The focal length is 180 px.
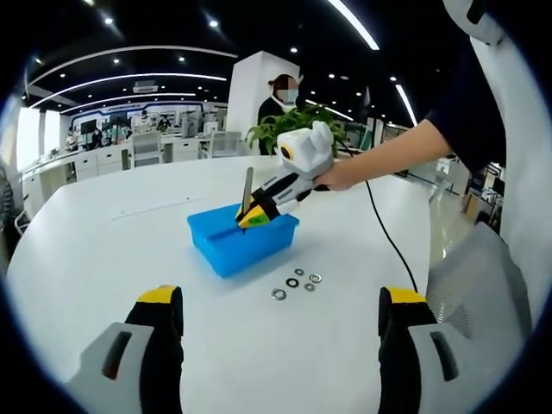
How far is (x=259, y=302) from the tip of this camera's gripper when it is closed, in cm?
11.8

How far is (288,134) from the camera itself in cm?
25.5

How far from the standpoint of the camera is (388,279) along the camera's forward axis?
0.860 ft

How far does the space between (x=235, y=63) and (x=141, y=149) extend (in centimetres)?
305.9

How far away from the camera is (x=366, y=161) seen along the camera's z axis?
27.1 cm

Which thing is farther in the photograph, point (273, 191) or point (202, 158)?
point (202, 158)

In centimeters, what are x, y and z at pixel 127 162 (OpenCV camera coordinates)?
(-204.6, -60.2, 175.1)

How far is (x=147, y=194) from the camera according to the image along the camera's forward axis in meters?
0.462

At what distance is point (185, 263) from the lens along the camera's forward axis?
251 mm

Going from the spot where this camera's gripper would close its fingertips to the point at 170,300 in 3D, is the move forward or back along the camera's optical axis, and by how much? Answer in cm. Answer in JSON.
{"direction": "back", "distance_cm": 3.9}

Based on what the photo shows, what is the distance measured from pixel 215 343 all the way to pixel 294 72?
4.179 metres

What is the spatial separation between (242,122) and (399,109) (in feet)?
14.567

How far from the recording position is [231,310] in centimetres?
19.1

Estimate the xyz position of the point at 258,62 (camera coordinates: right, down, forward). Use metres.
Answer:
(-0.393, -2.669, 2.558)

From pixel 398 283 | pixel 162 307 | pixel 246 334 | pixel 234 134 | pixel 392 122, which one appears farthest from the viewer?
pixel 392 122

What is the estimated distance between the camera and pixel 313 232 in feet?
1.290

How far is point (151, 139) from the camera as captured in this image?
1.854m

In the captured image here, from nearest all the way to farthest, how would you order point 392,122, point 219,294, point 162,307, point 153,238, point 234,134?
point 162,307, point 219,294, point 153,238, point 234,134, point 392,122

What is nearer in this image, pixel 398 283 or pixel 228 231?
pixel 398 283

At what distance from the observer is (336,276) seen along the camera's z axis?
26.8 cm

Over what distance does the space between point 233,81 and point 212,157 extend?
6.875 feet

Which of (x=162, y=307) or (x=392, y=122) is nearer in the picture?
(x=162, y=307)

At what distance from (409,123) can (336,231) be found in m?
5.746

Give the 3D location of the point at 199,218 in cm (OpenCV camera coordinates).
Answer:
(-14.2, 2.0, 30.1)

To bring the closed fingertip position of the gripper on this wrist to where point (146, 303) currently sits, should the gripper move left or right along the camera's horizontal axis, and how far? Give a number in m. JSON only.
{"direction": "left", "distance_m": 0.071}

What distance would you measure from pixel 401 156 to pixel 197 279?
365 millimetres

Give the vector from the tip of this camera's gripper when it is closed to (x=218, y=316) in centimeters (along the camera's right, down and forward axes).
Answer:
(-7.6, 7.1, 6.4)
